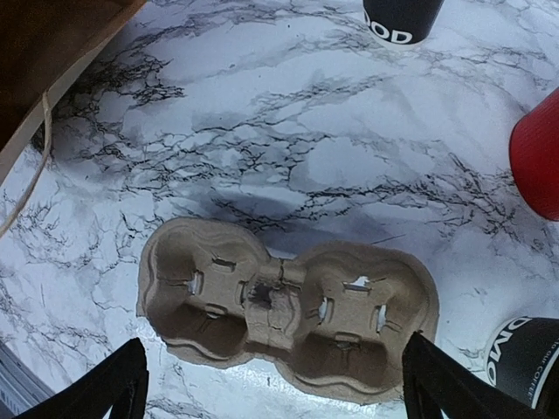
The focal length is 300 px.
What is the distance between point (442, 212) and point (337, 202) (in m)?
0.087

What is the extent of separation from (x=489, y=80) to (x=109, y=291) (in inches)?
16.82

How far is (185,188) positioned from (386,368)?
22.1 centimetres

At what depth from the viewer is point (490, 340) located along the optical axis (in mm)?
185

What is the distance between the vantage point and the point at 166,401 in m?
0.232

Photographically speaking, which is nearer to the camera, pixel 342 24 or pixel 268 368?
pixel 268 368

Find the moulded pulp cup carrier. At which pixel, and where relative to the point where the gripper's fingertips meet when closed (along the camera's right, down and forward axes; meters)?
(284,305), offset (0.006, 0.011, 0.091)

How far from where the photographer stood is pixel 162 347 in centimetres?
24.2

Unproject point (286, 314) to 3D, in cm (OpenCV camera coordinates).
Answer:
(0.9, 6.8, 18.3)

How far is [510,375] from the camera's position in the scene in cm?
13.7

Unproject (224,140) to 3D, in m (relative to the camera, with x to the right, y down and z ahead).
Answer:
(-0.043, -0.059, 0.263)

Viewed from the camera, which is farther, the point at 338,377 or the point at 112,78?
the point at 112,78

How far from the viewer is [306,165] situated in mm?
244

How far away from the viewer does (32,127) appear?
16.9 centimetres

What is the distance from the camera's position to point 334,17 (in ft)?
0.867

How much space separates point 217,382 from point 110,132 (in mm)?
279

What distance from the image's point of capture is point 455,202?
213 millimetres

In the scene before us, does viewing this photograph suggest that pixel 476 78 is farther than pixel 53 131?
No
